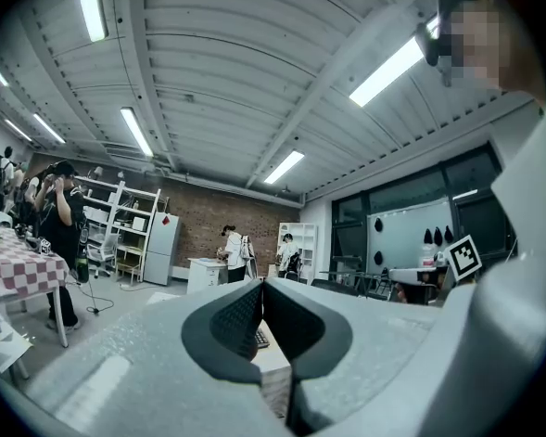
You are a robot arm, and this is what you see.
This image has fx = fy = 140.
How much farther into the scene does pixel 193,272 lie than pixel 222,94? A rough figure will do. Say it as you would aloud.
one hundred two centimetres
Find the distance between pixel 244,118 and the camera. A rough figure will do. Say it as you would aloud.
one hundred seventy-five centimetres
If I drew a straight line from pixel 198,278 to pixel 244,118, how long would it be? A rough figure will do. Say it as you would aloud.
two hundred eighty-one centimetres
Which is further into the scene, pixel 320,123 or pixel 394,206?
pixel 394,206
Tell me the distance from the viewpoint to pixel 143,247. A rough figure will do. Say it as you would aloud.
two hundred forty centimetres
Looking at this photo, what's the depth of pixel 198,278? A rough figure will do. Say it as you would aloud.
two hundred twenty-seven centimetres
